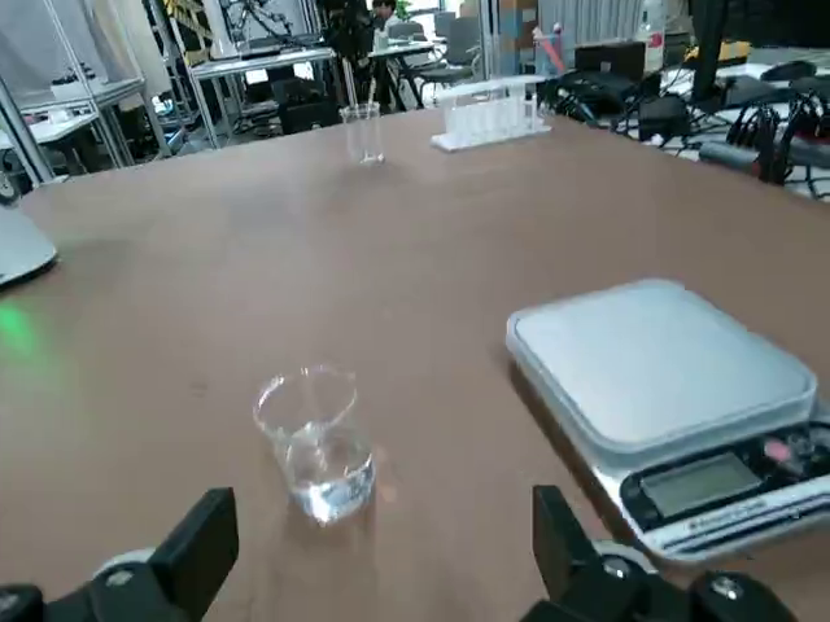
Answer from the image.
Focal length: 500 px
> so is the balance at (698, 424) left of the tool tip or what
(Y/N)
N
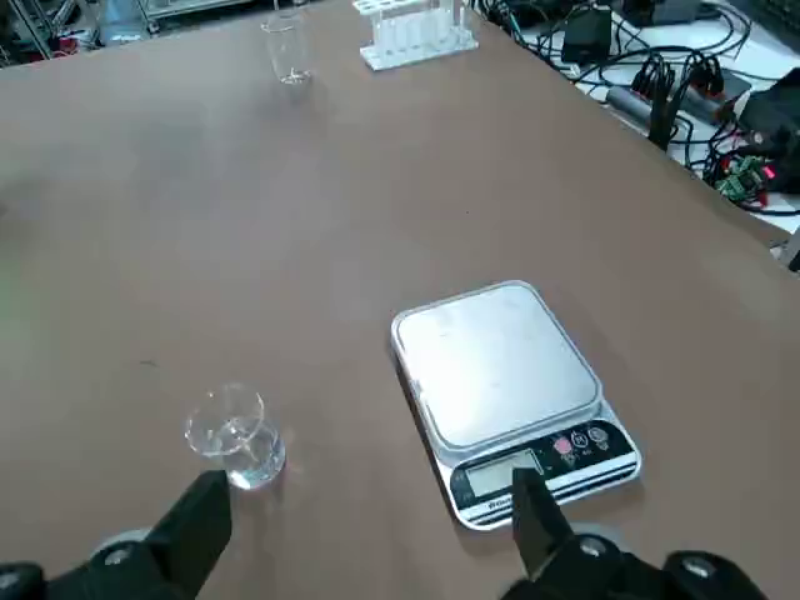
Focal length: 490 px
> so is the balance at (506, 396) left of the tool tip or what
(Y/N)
N
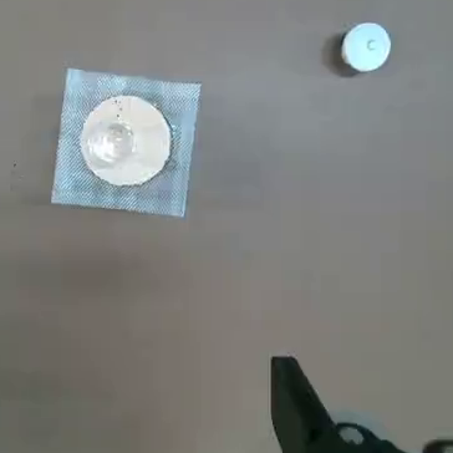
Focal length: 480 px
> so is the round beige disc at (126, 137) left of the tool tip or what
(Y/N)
Y
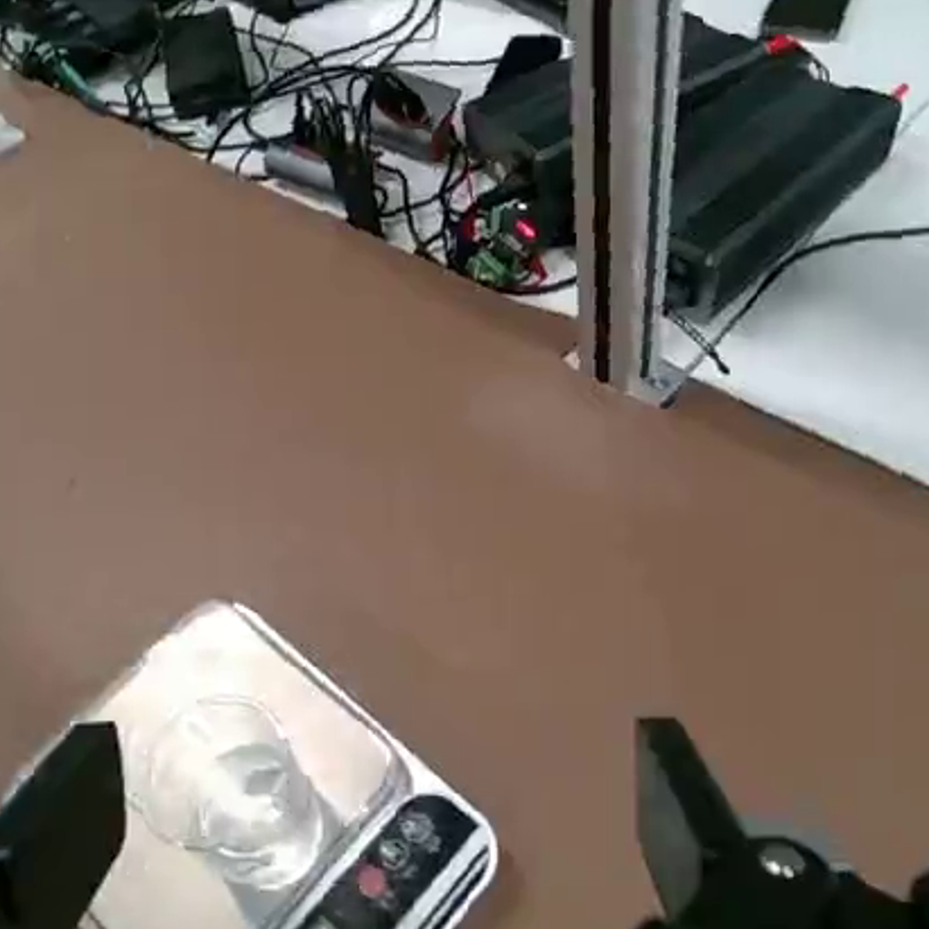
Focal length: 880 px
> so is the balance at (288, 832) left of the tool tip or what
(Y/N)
Y
